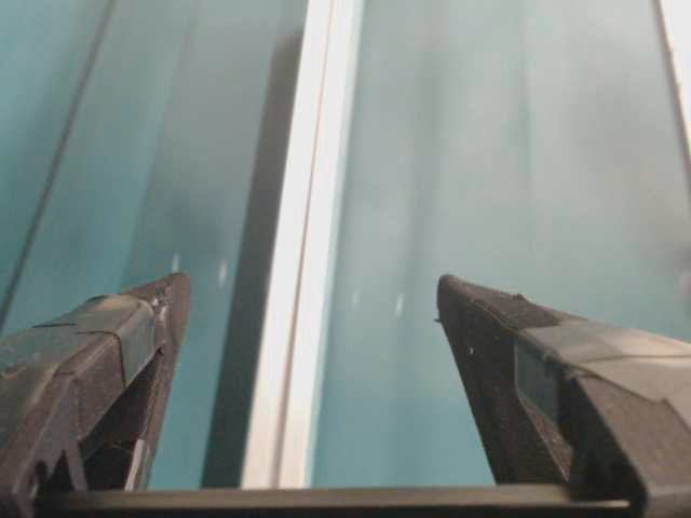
The camera's distance to the surface at (544, 162) comes out to 57 cm.
The vector from the surface at (610, 30) to the surface at (126, 17) has a length of 46 cm.
Subtracting the depth of the surface at (472, 219) from that of the surface at (610, 30) gives 15 cm.
The surface at (126, 17) sits 57 cm from the camera.
Depth-wise, of the surface at (321, 246) and the surface at (391, 51), the nearer is the surface at (321, 246).
